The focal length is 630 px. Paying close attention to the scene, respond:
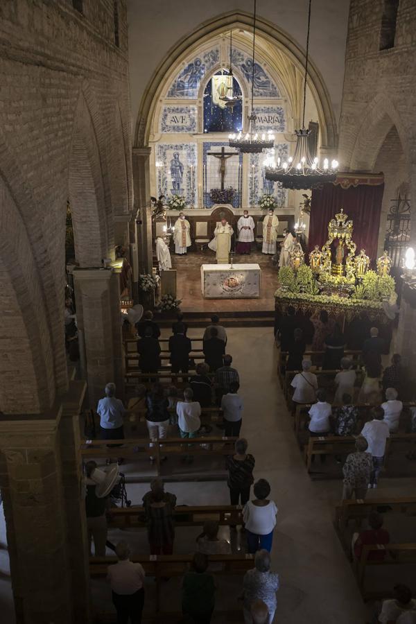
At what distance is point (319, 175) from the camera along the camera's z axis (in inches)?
357

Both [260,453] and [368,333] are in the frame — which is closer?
[260,453]

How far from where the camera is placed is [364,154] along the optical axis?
50.0ft

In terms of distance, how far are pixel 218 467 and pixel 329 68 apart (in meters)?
10.8

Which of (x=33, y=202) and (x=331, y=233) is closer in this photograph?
(x=33, y=202)

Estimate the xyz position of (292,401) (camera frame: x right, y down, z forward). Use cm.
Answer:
(153, 162, 1139)

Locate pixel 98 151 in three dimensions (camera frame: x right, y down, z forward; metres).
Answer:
(-1.69, -2.46, 9.68)

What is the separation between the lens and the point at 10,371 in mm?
5965

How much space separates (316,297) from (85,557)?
8683 mm

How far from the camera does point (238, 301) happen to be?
56.6ft

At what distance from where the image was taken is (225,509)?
25.8 ft

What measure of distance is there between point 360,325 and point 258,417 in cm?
331

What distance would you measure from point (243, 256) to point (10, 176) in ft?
57.8

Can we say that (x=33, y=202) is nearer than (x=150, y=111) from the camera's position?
Yes

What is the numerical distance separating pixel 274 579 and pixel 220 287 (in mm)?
11672

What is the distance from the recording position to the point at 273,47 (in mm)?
21109

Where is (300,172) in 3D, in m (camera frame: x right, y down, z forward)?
(1.34, -2.01, 9.12)

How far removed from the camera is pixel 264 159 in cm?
2303

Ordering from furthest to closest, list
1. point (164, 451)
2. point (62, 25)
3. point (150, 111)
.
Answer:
point (150, 111), point (164, 451), point (62, 25)

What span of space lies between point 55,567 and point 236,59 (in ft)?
63.9

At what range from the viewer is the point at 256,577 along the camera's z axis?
19.8 ft

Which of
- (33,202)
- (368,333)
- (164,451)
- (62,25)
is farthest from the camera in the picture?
(368,333)

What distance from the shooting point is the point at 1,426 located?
6.05 metres
